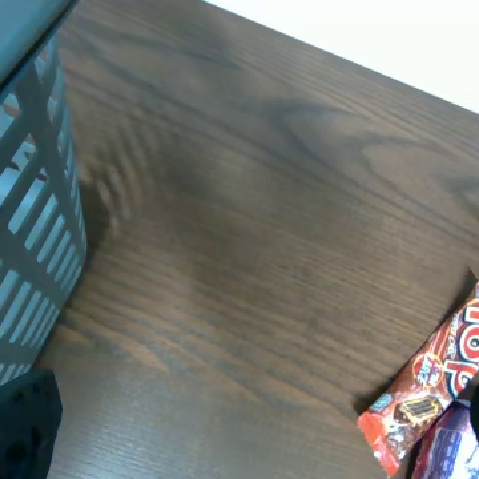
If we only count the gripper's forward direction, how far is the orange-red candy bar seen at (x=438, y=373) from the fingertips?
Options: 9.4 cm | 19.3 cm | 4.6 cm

19.3 cm

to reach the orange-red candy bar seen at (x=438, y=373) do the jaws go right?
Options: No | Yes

Yes

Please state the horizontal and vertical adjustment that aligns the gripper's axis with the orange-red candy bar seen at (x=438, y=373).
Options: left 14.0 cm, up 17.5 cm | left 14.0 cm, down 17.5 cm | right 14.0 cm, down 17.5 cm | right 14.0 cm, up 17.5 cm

right 14.0 cm, down 17.5 cm

